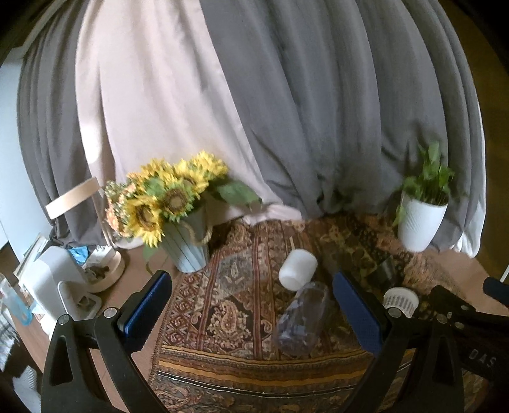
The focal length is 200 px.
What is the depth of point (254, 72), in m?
0.342
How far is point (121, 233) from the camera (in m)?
0.317
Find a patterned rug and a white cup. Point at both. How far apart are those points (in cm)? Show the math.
Patterned rug: at (218, 360), depth ≈ 25.9 cm
White cup: at (297, 270), depth ≈ 36.1 cm
Difference in the image plane ≈ 20.0 cm
Depth difference = 36.1 - 25.9 = 10.2 cm
Distance = √(difference in the image plane² + depth difference²) = √(20.0² + 10.2²) = 22.5 cm
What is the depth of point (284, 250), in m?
0.501
